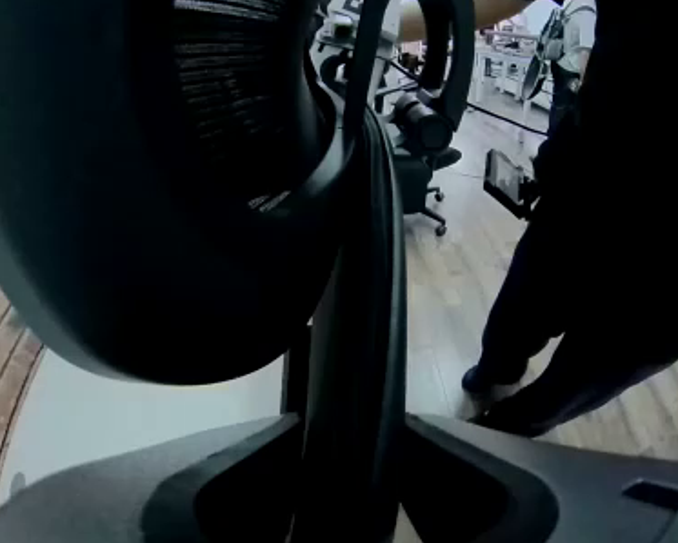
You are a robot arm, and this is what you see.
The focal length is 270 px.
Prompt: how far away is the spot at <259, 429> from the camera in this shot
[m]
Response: 0.09

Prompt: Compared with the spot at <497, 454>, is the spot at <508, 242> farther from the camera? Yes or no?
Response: Yes

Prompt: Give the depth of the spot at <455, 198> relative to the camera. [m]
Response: 1.85

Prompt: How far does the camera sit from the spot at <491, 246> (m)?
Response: 1.48

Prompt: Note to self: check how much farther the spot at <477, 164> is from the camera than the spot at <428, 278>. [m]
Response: 0.80

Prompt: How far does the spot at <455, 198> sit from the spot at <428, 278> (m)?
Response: 0.82

